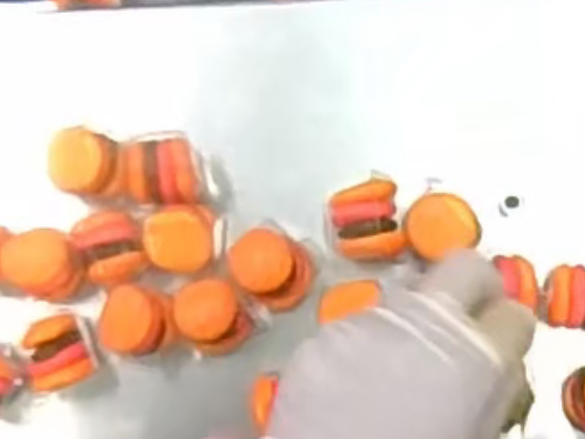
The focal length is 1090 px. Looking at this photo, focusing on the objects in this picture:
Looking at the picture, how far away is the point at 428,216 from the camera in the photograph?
465mm

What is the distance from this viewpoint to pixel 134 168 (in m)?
0.48

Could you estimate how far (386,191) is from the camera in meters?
0.47

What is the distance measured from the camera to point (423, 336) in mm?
384

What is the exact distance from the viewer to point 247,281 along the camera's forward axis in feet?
1.53

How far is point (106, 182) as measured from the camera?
18.97 inches

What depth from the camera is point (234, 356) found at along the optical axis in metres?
0.49

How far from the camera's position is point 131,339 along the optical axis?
0.47 m
